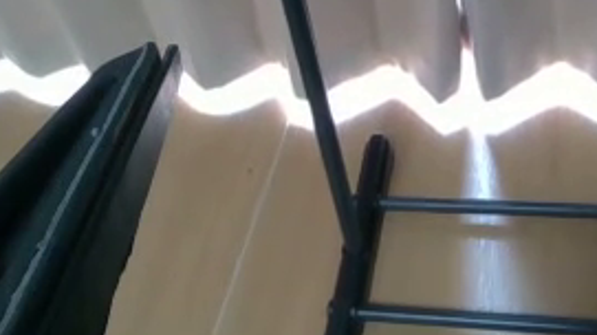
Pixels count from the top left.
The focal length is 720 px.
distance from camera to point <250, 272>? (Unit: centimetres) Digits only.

97.1

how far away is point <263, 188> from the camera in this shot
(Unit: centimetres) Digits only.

104.3

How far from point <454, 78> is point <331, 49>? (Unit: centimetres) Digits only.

18.7

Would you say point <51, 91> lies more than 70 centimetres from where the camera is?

yes

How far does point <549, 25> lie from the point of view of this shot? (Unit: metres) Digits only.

0.922

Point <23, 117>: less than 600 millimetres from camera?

no

